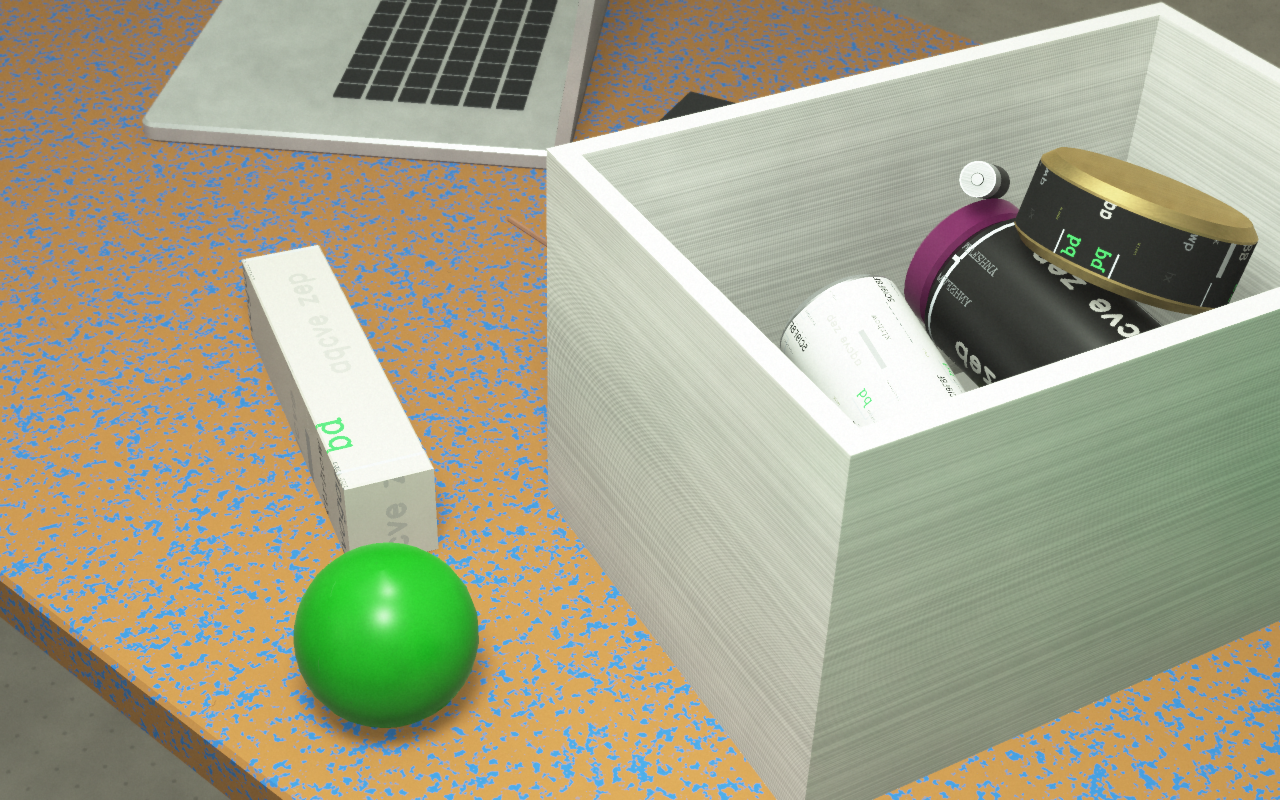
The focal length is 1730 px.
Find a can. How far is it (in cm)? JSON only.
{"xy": [1135, 231], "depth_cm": 61.4}
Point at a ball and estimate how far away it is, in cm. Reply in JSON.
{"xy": [386, 635], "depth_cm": 59.8}
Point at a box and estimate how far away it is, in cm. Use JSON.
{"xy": [339, 403], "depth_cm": 72.0}
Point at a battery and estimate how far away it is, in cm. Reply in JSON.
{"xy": [984, 180], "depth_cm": 67.2}
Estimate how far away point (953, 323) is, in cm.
68.4
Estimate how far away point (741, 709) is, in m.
0.623
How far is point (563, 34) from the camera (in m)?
1.075
